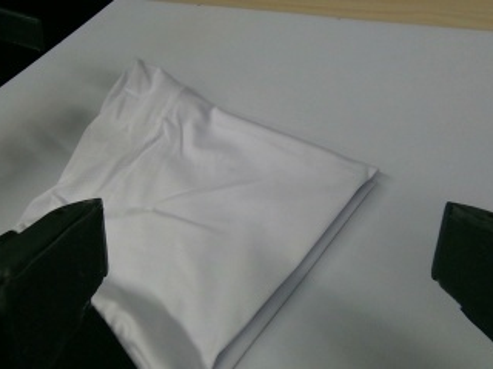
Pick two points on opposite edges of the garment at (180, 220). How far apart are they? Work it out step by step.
Physical size ≈ 16.1 cm
Endpoints: (107, 319), (252, 123)
Size in the image = √((252 − 107)² + (319 − 123)²) = 244 px
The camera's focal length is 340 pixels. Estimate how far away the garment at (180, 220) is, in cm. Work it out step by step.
Depth = focal length × physical size / size in the image = 340 × 16.1 / 244 = 22.4 cm
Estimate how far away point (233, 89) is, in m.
0.289
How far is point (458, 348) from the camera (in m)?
0.133
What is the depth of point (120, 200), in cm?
24.6
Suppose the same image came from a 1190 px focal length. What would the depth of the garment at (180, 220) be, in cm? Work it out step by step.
Depth = focal length × physical size / size in the image = 1190 × 16.1 / 244 = 78.5 cm
